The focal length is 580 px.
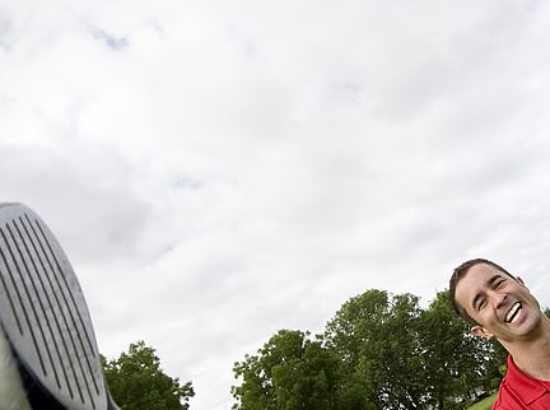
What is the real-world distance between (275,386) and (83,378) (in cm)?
4040

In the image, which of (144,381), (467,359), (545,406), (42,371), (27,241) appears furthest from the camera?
(467,359)

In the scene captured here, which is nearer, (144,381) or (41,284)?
(41,284)

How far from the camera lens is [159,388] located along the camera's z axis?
30.3 m

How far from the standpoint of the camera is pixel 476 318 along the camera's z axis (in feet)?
9.95

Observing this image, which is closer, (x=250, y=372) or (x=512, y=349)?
(x=512, y=349)

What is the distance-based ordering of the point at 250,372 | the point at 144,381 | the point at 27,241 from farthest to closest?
the point at 250,372 → the point at 144,381 → the point at 27,241

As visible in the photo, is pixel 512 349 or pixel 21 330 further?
pixel 512 349

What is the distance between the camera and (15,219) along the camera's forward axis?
1.54 m

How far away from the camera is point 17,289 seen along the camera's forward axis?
136 cm

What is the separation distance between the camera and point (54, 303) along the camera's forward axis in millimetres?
1480

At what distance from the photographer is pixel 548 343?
2.78 m

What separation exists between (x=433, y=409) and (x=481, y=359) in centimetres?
808

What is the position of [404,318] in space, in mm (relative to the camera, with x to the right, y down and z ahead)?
(12335, 10957, 53784)

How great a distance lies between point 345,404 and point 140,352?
651 inches

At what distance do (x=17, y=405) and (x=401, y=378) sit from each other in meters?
53.6

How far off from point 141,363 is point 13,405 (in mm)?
31593

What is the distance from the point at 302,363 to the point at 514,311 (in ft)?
127

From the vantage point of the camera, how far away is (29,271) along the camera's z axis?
144cm

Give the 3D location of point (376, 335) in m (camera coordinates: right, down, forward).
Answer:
(9.60, 12.45, 53.48)

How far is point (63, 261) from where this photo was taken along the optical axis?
5.42ft

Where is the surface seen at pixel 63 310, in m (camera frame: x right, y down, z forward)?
(-0.52, 0.27, 1.51)

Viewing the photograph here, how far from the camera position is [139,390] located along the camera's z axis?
29166 mm
